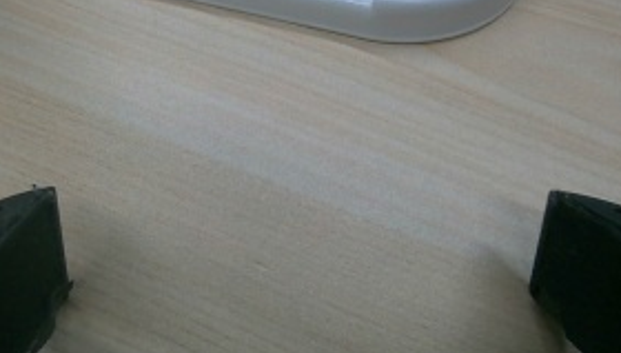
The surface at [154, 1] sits 5.1in from the camera.
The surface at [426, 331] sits 3.8in from the camera.
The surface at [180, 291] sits 3.7in from the camera.
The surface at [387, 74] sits 4.9in from the camera.
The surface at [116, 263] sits 3.8in from the camera.
